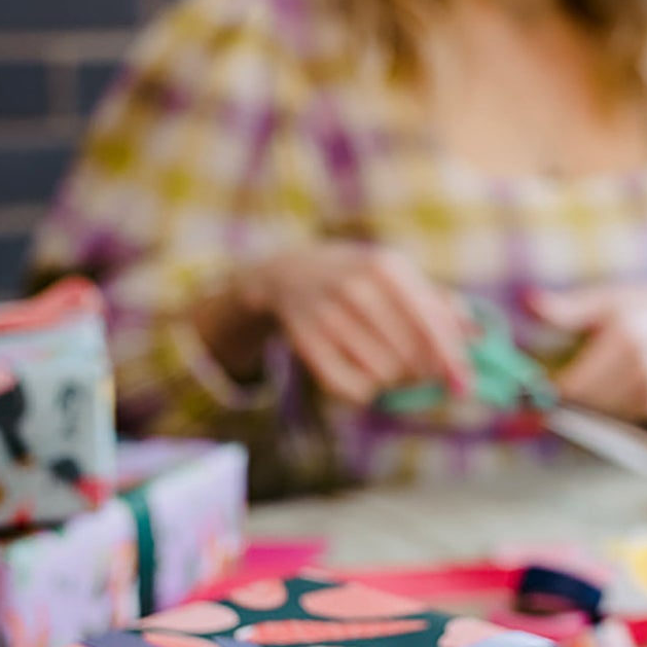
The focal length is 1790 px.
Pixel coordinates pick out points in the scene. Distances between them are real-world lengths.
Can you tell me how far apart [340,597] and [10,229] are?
5.32ft

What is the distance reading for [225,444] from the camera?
45.3 inches

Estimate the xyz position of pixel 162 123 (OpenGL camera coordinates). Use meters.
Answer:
(-0.15, 0.18, -1.69)

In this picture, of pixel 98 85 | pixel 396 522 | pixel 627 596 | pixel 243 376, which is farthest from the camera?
pixel 98 85

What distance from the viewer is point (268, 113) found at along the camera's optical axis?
1716 mm

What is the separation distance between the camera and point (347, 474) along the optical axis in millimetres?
1656

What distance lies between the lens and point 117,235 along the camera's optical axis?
65.1 inches

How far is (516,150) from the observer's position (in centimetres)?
174

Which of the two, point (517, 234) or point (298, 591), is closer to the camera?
point (298, 591)

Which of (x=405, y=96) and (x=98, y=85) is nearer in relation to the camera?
(x=405, y=96)

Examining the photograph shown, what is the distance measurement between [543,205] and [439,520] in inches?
19.6

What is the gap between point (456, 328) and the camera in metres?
1.39

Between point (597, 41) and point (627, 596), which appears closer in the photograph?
point (627, 596)

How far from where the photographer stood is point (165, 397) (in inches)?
61.3

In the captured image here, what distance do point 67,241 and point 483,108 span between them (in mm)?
420

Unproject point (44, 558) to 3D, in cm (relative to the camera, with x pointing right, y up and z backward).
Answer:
(-14, -12, -93)

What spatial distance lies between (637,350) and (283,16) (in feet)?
1.67

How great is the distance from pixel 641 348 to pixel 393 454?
30cm

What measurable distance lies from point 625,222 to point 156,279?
47 cm

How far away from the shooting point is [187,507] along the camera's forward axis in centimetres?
104

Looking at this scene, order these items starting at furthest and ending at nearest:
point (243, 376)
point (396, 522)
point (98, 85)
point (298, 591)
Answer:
point (98, 85) > point (243, 376) > point (396, 522) > point (298, 591)

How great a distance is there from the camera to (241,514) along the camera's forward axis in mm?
1121

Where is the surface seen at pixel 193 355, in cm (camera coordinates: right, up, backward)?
(-11, -3, -154)
